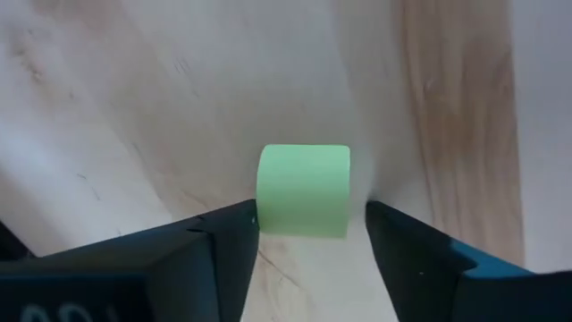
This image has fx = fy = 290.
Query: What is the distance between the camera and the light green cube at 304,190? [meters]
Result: 0.086 meters
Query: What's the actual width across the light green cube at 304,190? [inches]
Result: 1.1 inches
